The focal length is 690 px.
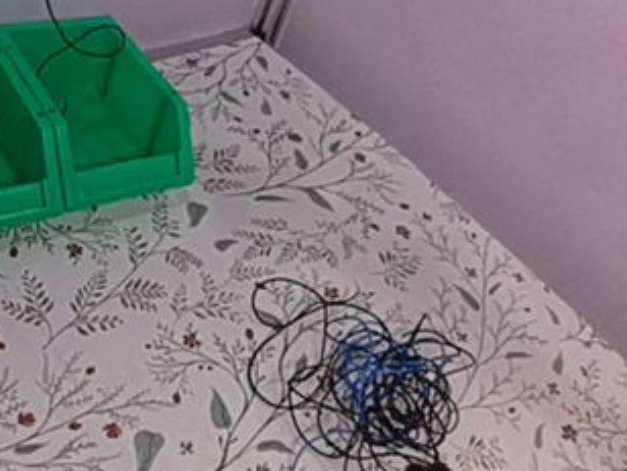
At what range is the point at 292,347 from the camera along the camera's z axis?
0.53 meters

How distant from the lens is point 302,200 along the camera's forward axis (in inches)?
25.69

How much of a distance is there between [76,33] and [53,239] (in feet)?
0.67

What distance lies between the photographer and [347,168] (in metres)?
0.71

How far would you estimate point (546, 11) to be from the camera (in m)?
0.66

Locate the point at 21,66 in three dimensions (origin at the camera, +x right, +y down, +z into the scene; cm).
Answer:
(-23.1, -13.3, 50.5)

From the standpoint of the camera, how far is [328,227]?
2.098 feet

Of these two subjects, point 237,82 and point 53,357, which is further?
point 237,82

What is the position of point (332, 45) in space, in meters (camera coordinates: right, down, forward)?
(0.027, -0.234, 0.844)

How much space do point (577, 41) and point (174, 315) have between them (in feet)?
1.56

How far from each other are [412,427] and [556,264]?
332 millimetres

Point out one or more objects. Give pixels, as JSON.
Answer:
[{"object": "blue wire", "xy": [365, 376]}]

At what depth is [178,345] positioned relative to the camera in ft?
1.61

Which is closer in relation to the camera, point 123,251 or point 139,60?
point 123,251

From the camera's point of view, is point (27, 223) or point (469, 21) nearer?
point (27, 223)

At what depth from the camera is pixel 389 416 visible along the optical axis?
52.0 cm

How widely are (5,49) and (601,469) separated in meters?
0.62

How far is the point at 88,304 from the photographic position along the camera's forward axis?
0.48 meters
